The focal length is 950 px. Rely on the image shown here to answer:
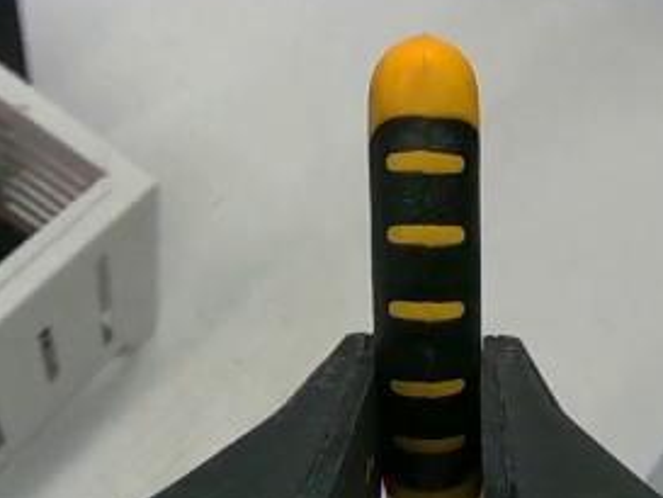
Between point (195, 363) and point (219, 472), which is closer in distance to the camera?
point (219, 472)

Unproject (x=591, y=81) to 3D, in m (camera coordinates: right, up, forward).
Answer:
(0.179, 0.115, 0.636)

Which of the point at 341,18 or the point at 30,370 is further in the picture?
the point at 341,18

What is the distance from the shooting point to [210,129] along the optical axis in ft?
1.822

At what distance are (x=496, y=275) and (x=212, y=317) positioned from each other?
0.528 feet

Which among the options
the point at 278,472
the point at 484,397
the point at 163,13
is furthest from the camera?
the point at 163,13

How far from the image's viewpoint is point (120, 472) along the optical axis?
44.5 cm

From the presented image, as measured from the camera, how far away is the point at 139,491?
1.450ft

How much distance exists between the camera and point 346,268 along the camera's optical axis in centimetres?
52.2

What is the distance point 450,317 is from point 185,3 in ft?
1.690

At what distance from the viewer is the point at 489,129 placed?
59.5 centimetres

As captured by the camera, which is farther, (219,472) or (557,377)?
(557,377)

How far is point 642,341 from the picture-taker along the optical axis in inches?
20.89

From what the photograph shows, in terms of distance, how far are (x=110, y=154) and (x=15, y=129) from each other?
45 millimetres

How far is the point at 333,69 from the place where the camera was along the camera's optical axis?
597mm

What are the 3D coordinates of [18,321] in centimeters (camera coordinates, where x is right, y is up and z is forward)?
(-10.8, -2.6, 34.9)

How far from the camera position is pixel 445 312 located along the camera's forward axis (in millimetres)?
124

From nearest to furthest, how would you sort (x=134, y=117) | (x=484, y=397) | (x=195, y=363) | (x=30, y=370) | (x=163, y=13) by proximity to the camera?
(x=484, y=397) < (x=30, y=370) < (x=195, y=363) < (x=134, y=117) < (x=163, y=13)

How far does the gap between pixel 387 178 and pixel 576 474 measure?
5.0cm

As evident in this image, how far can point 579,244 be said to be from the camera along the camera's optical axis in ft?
1.839

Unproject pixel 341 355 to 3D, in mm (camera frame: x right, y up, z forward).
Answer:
(2, -15, 134)

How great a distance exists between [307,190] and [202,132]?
6.8cm

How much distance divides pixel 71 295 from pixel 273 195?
0.605 feet
